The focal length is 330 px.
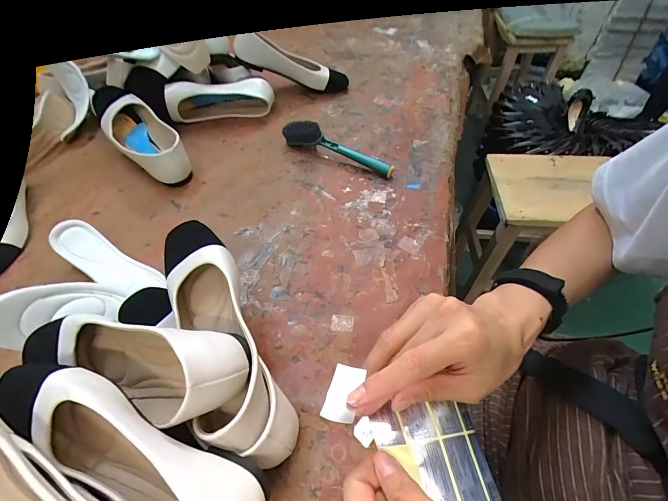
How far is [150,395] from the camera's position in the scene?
1.056ft

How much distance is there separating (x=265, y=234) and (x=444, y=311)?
327 mm

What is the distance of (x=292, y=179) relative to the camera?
0.567m

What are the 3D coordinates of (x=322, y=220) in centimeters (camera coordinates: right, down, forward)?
(-1.7, -4.6, 50.6)

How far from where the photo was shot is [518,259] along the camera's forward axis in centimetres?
115.1

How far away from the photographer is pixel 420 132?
63.2cm

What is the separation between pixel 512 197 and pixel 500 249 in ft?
0.438

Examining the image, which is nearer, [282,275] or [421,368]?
[421,368]

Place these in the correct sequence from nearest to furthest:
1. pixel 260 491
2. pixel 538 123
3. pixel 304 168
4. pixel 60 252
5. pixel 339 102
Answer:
pixel 260 491 < pixel 60 252 < pixel 304 168 < pixel 339 102 < pixel 538 123

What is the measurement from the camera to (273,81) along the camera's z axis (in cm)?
76.4

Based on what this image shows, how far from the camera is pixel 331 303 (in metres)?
0.422

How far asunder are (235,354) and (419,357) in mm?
160

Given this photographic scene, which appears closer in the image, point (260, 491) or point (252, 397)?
point (260, 491)

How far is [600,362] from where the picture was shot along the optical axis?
0.330 metres

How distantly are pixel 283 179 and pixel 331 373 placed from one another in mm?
341

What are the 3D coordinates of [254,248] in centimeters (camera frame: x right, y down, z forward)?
(-11.5, -0.3, 48.1)

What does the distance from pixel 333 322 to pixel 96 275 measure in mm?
325

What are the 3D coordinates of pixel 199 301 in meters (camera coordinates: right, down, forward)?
(-0.151, 0.057, 0.370)

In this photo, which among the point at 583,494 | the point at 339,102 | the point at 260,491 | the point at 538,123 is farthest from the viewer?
the point at 538,123

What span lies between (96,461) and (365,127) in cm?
61.7

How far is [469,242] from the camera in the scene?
110.2 cm

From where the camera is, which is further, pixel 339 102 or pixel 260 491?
pixel 339 102

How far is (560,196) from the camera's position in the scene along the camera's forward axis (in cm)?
79.4
